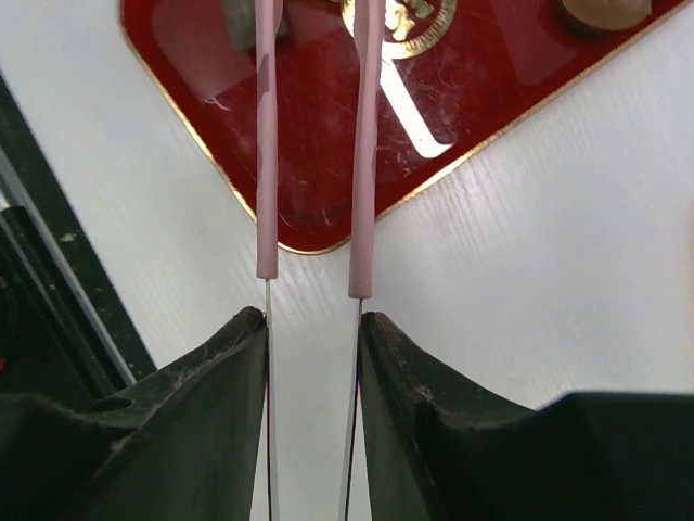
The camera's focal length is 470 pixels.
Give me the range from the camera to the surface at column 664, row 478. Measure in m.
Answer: about 0.032m
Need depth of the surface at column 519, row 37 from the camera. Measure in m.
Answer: about 0.227m
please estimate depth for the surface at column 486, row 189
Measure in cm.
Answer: about 24.3cm
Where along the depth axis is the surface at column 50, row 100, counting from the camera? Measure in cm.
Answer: about 24.8cm
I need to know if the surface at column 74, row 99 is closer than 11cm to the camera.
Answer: no
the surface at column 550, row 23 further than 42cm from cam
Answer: no
